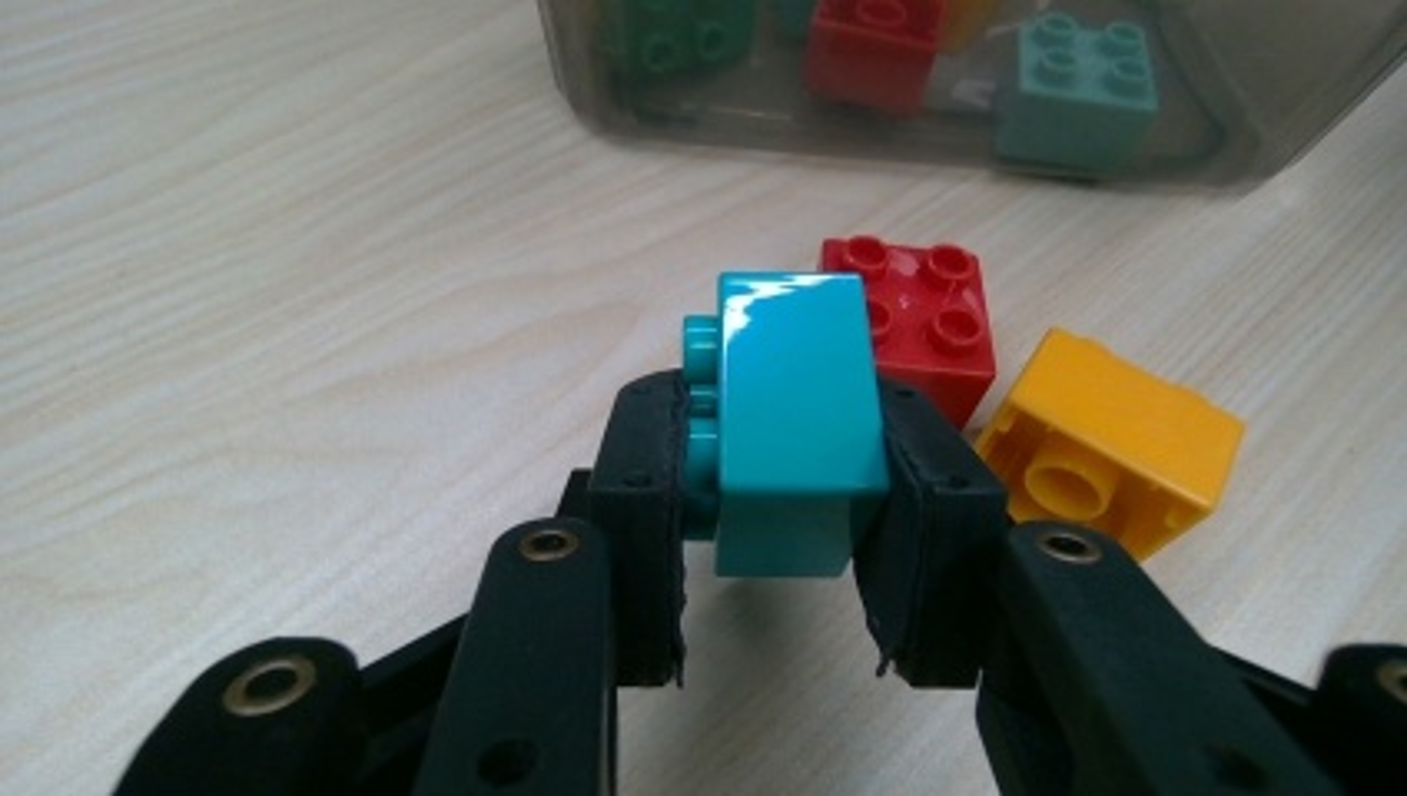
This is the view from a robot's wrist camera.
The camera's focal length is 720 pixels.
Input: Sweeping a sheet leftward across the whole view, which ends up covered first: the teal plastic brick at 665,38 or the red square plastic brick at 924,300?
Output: The red square plastic brick.
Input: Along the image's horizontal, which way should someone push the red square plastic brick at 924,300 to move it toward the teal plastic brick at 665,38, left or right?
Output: Left.
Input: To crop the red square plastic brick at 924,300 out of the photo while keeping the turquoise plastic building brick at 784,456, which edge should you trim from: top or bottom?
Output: Top.
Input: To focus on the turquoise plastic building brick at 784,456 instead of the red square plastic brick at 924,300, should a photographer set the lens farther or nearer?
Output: Nearer.
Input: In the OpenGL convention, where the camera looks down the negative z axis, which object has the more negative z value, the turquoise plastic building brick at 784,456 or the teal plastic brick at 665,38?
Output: The teal plastic brick.
